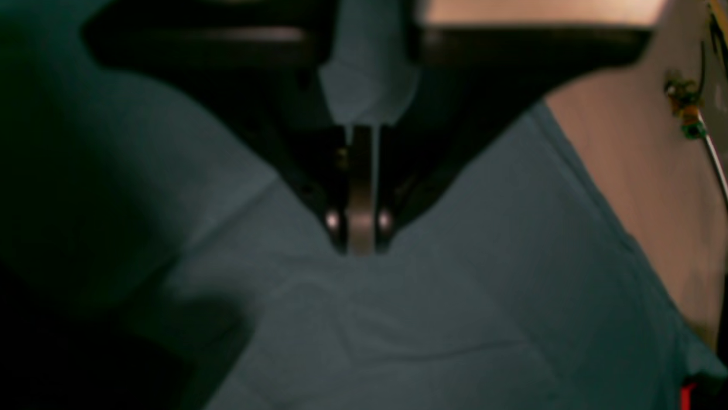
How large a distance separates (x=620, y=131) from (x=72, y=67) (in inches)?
17.76

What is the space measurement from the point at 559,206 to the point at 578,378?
0.452ft

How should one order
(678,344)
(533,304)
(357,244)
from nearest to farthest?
(357,244)
(533,304)
(678,344)

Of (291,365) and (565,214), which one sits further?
(565,214)

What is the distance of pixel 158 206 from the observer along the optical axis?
14.0 centimetres

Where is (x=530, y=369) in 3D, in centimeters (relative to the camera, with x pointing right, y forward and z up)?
(12.0, 22.6, -11.9)

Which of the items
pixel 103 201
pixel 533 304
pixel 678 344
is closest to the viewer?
pixel 103 201

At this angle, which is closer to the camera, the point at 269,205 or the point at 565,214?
the point at 269,205

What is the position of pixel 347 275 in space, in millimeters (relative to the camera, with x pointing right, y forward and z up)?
(-10, 174, -42)

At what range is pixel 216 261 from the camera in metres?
0.146

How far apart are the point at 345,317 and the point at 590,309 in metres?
0.229

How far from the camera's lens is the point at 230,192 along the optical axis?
153 millimetres

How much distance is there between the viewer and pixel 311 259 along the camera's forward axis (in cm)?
16.6

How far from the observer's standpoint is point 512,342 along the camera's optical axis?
0.729 feet

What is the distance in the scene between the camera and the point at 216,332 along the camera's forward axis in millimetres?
143

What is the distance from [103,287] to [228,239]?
0.047 meters

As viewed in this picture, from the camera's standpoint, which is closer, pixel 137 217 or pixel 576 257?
pixel 137 217

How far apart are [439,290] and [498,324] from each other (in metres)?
0.056

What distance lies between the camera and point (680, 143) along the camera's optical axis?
15.84 inches

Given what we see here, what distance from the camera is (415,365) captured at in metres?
0.185

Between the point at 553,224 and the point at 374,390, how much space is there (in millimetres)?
201

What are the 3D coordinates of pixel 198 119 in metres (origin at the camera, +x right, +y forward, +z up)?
(-0.081, 0.153, 0.042)

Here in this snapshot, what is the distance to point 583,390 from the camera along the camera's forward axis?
0.249 m
